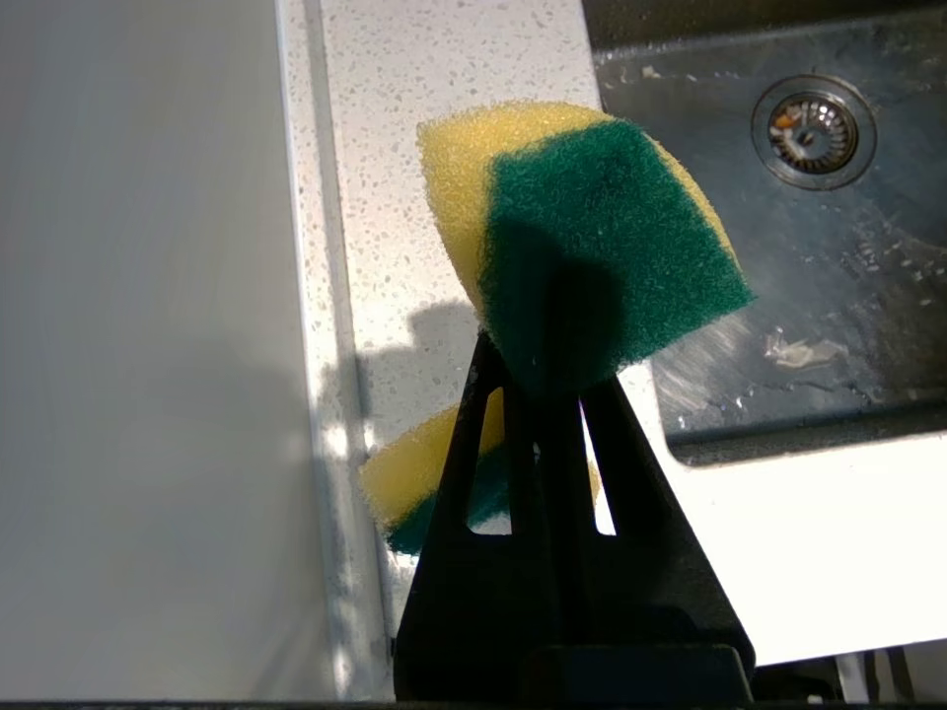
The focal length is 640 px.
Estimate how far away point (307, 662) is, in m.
0.249
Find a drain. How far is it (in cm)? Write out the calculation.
Location: (813, 116)
Opposite edges: (753, 132), (874, 132)
Size in pixels = 874 − 753 = 121 px
True size ≈ 11.9 cm
Distance from the camera = focal length × true size / size in pixels = 640 × 11.9 / 121 = 62.9 cm
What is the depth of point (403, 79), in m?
0.364
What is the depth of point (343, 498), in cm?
28.6
